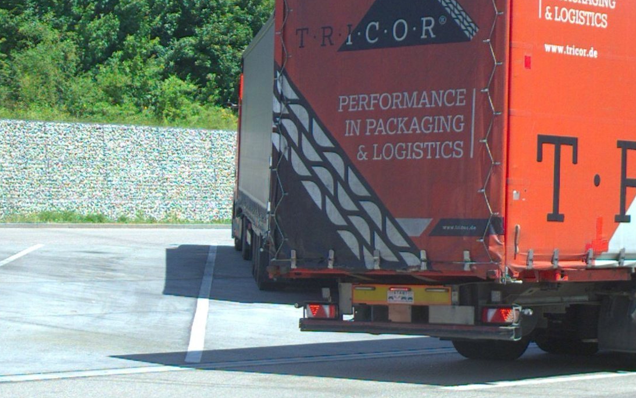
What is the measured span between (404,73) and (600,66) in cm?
174

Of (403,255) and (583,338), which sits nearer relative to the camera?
(403,255)

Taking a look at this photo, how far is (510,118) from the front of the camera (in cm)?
1626

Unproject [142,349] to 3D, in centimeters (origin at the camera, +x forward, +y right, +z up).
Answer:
(1986, -176, -150)

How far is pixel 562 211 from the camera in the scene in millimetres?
16843

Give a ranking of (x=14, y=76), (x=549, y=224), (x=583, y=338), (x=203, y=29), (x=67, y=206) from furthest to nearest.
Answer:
(x=203, y=29) > (x=14, y=76) > (x=67, y=206) > (x=583, y=338) > (x=549, y=224)

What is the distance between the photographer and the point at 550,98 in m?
16.7

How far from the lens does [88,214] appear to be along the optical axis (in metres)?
51.0

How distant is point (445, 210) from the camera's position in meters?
16.4

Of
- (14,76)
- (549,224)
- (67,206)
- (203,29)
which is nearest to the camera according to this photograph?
(549,224)

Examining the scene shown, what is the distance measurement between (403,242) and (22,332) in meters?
5.80

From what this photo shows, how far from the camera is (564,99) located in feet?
55.3

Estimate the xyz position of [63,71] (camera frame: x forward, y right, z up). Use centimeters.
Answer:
(5490, -704, 351)

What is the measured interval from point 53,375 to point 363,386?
2.78 m

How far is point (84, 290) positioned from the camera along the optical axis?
27.4 metres

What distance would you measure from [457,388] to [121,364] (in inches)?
142

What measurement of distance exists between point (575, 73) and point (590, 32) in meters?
0.44

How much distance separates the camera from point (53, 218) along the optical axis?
49422mm

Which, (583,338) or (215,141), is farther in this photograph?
(215,141)

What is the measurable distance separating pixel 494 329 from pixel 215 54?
4319 cm

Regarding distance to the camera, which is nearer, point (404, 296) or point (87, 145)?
point (404, 296)

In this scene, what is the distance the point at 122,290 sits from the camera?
27.7 m

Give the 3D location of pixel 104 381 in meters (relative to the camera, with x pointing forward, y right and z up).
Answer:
(16.89, -1.81, -1.54)
